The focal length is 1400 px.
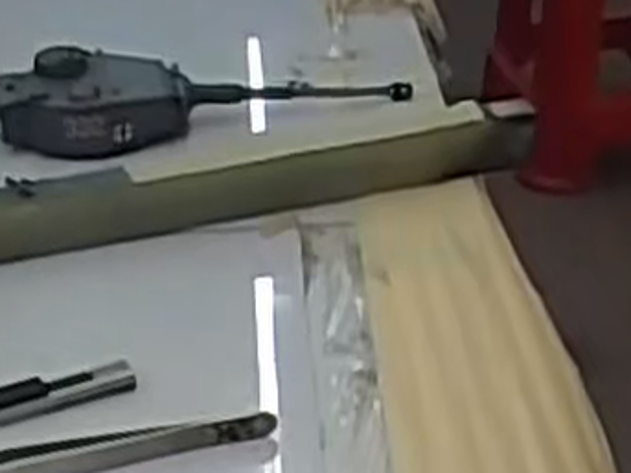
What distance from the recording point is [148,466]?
0.418m

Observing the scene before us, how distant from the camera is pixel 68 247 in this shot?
0.539 m

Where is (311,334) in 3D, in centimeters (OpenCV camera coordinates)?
(-0.2, 3.4, 48.9)

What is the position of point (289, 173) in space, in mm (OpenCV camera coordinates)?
(-11, -25, 558)

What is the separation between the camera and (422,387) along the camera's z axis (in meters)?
0.442

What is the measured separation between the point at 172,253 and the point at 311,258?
0.056 metres

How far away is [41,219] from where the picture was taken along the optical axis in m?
0.532

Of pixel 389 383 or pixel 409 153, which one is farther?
pixel 409 153

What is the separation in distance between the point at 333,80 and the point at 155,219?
16.2cm

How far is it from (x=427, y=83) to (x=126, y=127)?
155 millimetres

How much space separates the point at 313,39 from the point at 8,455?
0.371 metres

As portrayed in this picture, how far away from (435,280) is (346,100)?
0.605ft

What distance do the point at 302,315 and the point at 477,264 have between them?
0.067m

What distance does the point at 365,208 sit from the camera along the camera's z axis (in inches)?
22.13

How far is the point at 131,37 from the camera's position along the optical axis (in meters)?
1.381

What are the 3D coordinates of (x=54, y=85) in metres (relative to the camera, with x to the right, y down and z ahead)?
(-0.115, -0.067, 0.615)

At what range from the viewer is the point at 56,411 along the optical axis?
1.423 feet

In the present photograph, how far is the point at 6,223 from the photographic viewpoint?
52.8 centimetres

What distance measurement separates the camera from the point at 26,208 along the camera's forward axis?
52.8 cm
